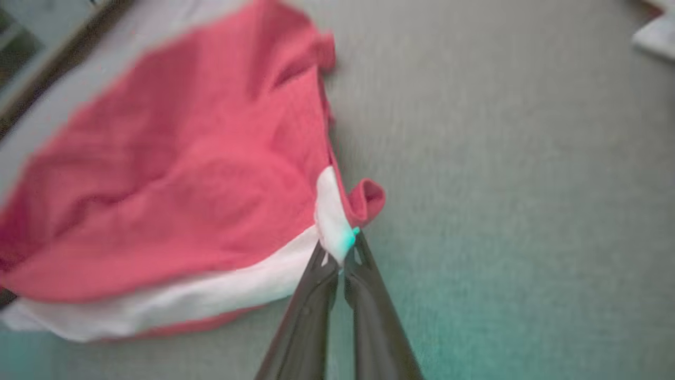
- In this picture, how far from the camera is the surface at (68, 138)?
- about 16.4 cm
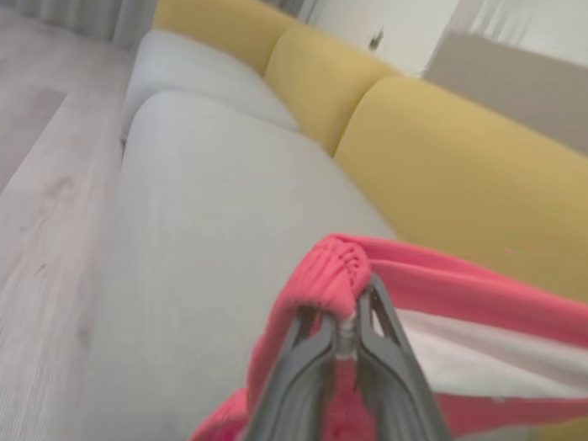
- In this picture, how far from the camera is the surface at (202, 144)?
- about 88.4 cm
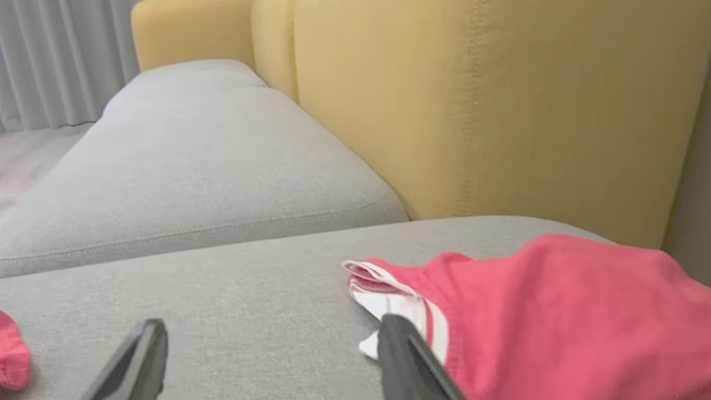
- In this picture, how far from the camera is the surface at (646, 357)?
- about 25.4 cm
